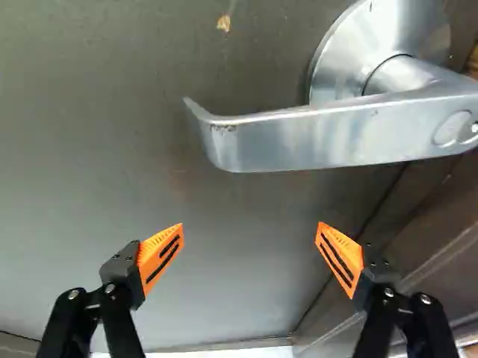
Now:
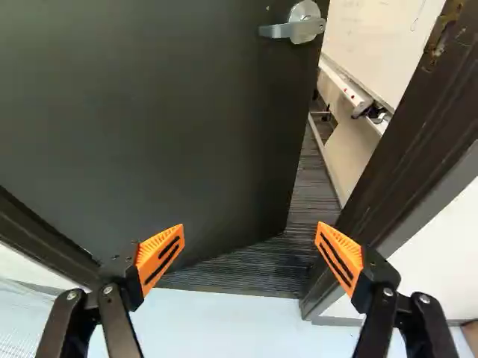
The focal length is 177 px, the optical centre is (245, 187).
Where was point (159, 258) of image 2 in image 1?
on the gripper
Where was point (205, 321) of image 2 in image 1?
out of view
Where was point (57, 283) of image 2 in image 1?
out of view
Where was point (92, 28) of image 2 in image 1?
out of view
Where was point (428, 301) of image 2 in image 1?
on the gripper
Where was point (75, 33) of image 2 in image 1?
out of view
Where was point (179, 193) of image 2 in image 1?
hidden
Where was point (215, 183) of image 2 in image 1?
hidden
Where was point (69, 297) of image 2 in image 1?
on the gripper
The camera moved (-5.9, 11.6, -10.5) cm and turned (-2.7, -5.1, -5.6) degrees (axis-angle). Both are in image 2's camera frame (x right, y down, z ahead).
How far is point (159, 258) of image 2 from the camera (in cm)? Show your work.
In image 1: it moves with the camera, so can't triangulate
Depth ≈ 14.4 cm
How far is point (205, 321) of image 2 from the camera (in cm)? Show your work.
In image 1: out of view, so can't triangulate
Depth ≈ 79.5 cm
